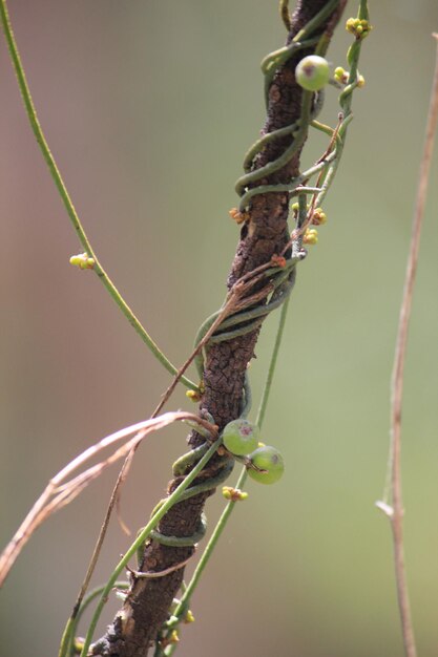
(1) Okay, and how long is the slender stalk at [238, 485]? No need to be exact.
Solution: 7 centimetres.
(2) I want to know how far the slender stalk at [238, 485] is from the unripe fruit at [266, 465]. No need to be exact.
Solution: 2 centimetres.
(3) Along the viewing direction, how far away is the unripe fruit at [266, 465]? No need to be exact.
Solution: 18 centimetres.
